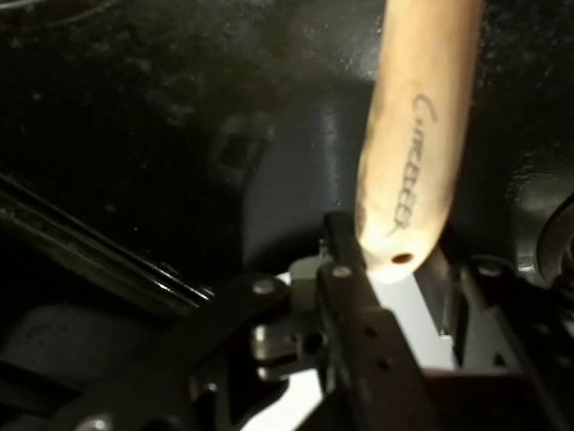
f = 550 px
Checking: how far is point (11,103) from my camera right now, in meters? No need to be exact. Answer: 0.27 m
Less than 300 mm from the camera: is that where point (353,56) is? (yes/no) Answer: yes
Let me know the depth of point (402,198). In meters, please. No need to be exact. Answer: 0.14 m
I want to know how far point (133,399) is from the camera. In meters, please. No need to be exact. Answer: 0.09 m
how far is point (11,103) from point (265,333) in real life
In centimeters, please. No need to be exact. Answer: 22 cm
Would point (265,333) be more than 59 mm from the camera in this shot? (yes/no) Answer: yes
